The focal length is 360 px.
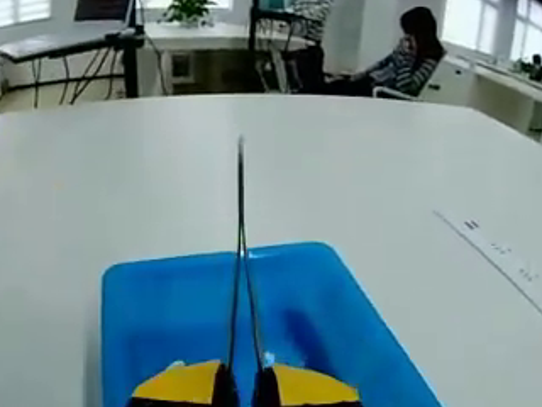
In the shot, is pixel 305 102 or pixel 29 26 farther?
pixel 29 26

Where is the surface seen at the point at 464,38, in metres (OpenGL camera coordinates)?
(2.911, 2.428, -4.348)

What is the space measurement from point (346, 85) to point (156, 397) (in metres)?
2.267

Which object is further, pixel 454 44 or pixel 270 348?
pixel 454 44

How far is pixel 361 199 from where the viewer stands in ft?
1.164

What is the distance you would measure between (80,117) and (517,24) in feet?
22.094

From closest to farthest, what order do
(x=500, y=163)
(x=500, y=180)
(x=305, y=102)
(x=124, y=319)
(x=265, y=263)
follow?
(x=124, y=319), (x=265, y=263), (x=500, y=180), (x=500, y=163), (x=305, y=102)

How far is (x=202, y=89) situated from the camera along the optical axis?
3.015 metres

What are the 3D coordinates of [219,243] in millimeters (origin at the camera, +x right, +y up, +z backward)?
(-39, -31, -271)

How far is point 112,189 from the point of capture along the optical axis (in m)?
0.324

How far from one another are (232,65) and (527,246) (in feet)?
8.630

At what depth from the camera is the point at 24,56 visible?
0.489m

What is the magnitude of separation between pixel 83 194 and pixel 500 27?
6392 mm

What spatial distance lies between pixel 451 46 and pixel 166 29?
3.981m

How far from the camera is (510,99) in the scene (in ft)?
8.655

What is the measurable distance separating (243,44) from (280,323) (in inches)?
79.65

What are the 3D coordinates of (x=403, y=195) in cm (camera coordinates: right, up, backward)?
(14.5, 0.8, -37.3)

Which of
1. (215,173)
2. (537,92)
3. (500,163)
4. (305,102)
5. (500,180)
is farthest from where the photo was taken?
(537,92)

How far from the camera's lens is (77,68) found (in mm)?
3591

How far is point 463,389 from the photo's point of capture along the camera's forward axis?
0.170 m

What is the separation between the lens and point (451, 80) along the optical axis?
8.739ft

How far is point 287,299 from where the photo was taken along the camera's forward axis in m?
0.204

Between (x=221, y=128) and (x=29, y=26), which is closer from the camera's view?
(x=221, y=128)
